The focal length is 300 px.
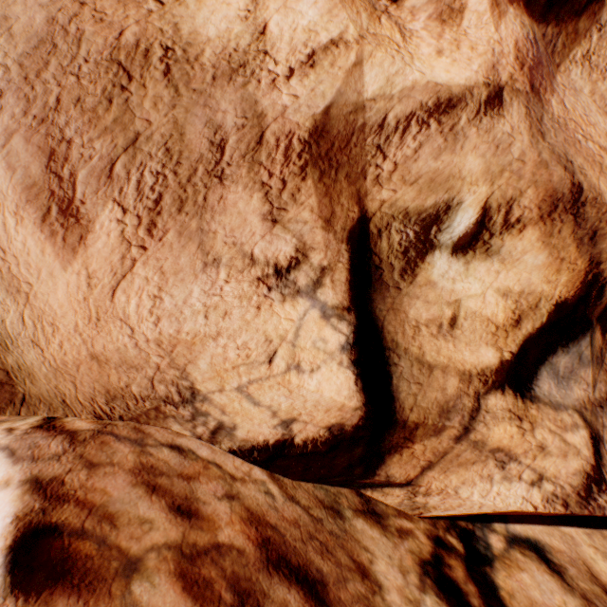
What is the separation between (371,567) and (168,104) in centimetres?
381

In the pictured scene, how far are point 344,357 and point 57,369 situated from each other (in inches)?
95.8

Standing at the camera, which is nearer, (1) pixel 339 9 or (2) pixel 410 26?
(1) pixel 339 9

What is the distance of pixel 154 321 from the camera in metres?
2.25

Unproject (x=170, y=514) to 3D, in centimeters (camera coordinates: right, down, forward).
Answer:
(-93, 148, 212)

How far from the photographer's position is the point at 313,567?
7.23ft

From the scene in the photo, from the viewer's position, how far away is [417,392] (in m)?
2.55

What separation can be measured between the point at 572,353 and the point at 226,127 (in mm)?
3673

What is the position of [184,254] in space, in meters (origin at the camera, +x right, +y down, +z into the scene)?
(-0.87, -0.36, 2.23)

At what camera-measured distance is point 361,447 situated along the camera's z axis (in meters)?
2.54

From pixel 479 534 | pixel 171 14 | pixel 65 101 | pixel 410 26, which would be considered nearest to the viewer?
pixel 65 101

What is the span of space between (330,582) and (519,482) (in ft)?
6.13

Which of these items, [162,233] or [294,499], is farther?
[294,499]

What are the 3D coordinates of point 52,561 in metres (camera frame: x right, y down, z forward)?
(-1.34, 1.38, 1.62)

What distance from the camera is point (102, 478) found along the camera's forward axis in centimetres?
216

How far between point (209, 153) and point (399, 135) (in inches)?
59.5

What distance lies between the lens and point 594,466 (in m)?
2.74

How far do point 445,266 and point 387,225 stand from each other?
640 millimetres

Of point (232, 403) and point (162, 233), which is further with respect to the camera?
point (232, 403)

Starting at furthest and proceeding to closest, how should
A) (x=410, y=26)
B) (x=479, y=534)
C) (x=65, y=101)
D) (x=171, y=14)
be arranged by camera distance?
(x=479, y=534)
(x=410, y=26)
(x=171, y=14)
(x=65, y=101)

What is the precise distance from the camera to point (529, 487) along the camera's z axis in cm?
273

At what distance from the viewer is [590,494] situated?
273 cm

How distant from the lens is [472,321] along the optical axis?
8.94 ft
